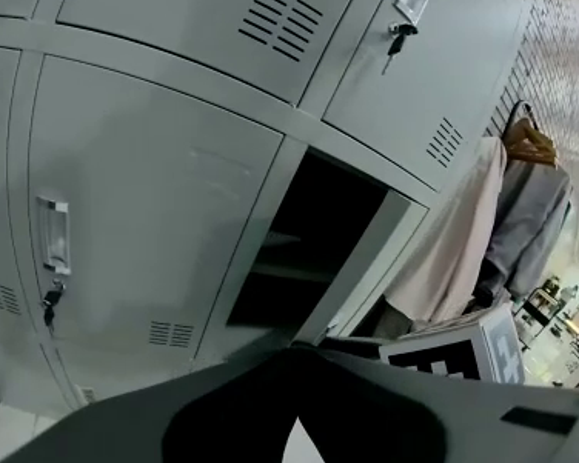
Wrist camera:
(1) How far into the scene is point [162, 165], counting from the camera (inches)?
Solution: 8.7 inches
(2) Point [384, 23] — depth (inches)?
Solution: 7.9 inches
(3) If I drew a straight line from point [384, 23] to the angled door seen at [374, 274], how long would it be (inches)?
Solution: 15.3 inches
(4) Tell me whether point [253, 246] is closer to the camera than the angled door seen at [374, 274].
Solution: Yes
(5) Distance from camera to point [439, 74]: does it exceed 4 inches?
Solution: Yes
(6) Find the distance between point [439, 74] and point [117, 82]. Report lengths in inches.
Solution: 15.0 inches
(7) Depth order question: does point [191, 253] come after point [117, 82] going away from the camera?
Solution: Yes
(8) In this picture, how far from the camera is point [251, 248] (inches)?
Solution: 12.0 inches
